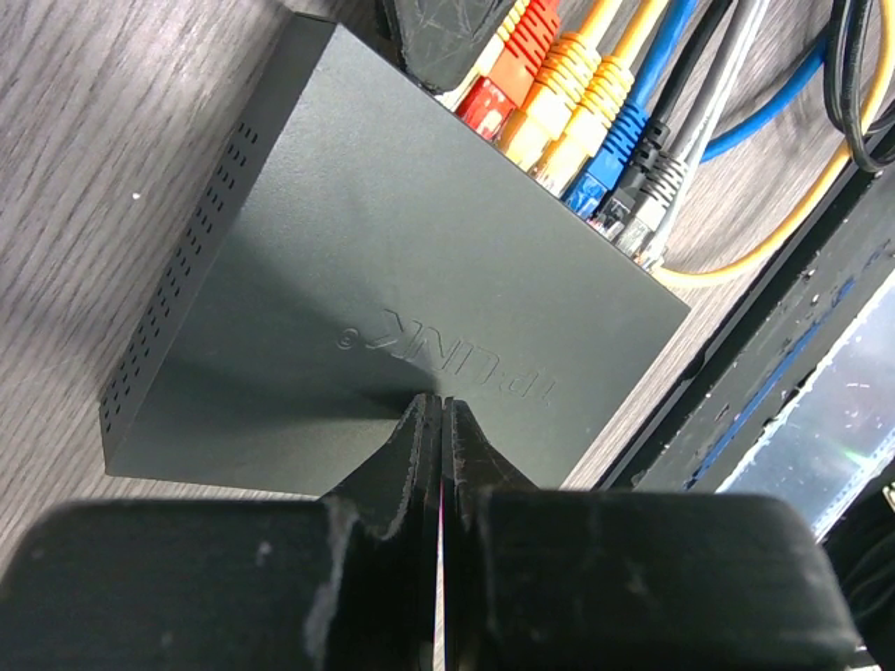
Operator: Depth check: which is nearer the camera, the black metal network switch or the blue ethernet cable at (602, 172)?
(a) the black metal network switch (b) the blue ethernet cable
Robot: a
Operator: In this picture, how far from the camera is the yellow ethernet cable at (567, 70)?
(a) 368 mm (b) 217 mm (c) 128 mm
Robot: c
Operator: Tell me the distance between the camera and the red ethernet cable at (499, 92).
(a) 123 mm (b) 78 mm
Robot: a
